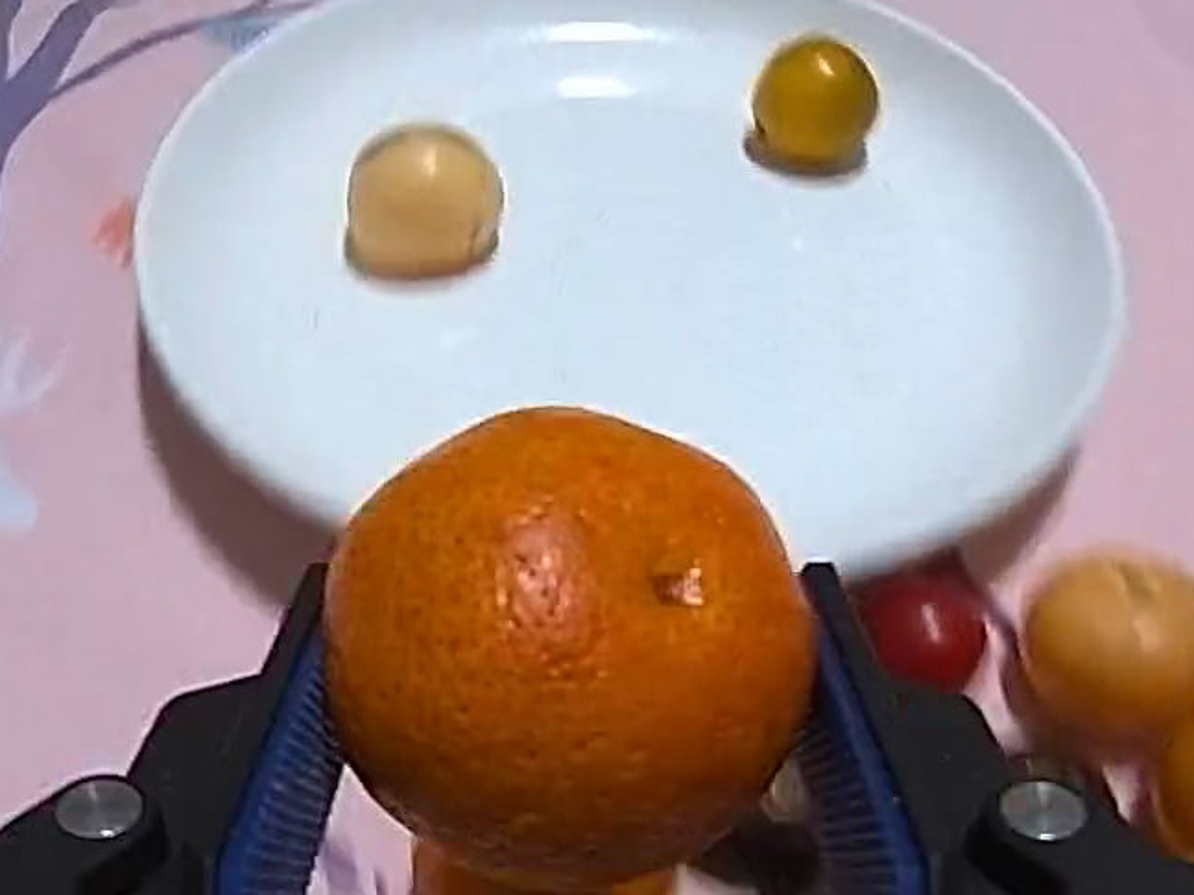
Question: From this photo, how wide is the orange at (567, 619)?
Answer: 4.4 centimetres

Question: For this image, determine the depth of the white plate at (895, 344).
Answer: 28.7 centimetres

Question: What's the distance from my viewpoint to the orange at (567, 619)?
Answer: 9.0 centimetres

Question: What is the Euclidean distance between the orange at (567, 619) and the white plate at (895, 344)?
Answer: 21.5 centimetres

